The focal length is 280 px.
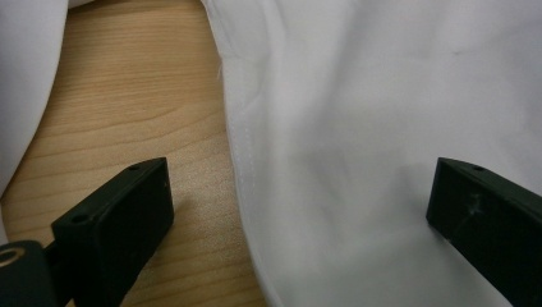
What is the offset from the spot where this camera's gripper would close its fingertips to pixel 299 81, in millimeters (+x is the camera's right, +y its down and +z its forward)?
(3, -40, 11)

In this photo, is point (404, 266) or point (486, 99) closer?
point (404, 266)

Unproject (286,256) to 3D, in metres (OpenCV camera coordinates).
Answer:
(0.005, 0.034, 0.091)

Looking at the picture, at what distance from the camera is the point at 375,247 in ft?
0.304

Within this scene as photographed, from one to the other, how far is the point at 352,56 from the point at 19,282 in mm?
136

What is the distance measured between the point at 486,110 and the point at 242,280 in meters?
0.120

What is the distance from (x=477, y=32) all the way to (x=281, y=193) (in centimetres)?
12.7

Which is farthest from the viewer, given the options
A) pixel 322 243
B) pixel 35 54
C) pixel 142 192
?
pixel 35 54

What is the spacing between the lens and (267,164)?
0.106m

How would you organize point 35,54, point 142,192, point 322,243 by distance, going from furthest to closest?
point 35,54
point 322,243
point 142,192

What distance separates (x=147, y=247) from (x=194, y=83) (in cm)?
7.7

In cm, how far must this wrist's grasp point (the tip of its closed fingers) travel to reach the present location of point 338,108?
3.3

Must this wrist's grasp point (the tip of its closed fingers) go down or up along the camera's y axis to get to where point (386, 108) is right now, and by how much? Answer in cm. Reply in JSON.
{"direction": "up", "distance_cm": 2.7}

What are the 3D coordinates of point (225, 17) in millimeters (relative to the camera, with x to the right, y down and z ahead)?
(-21, -62, 126)

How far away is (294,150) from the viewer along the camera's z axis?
10.9 centimetres

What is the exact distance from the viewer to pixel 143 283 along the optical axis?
0.088m

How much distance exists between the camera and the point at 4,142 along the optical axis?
10.4 centimetres

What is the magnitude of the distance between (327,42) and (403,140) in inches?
2.36

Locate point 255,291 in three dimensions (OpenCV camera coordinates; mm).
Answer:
(-5, 43, 87)

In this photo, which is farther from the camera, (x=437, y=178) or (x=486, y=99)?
(x=486, y=99)

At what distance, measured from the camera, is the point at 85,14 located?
146 mm

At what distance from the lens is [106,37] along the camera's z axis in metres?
0.138

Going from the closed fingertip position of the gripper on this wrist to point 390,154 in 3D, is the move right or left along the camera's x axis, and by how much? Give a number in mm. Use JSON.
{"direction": "right", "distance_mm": 37}

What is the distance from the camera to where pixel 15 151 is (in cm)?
10.6

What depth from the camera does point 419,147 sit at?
0.110 m

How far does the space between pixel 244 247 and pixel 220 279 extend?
12 mm

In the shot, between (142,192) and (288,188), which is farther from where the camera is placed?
(288,188)
